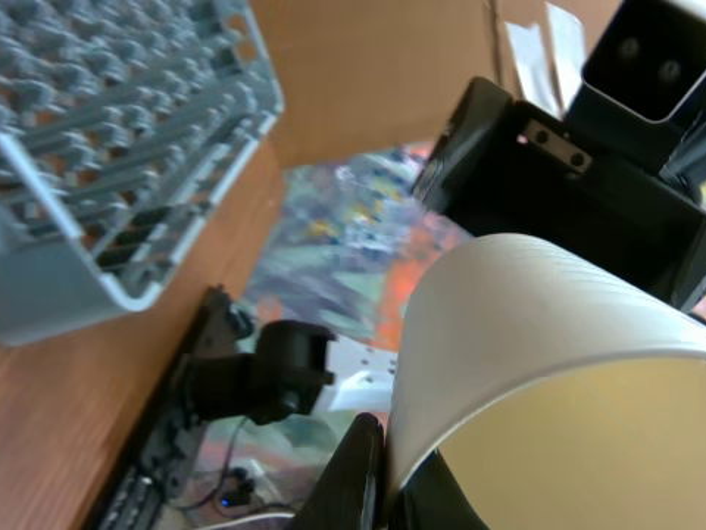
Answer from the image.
Estimate how far from the lens the spot at [321, 40] is. [inches]
31.8
what is distance of the spot at [33, 278] to the camera
[inches]
12.3
Is the spot at [386, 130] nearer to the camera than the spot at [128, 71], or the other way round?
spot at [128, 71]
Let me know the depth of the spot at [571, 21]. [inches]
29.5
What depth does the camera see the spot at [97, 489] at? [inches]
15.5
I want to know how far the spot at [406, 52] is from the camera. [inches]
31.6
Determine the distance from the spot at [386, 130] to the spot at [128, 71]. [inches]
18.7
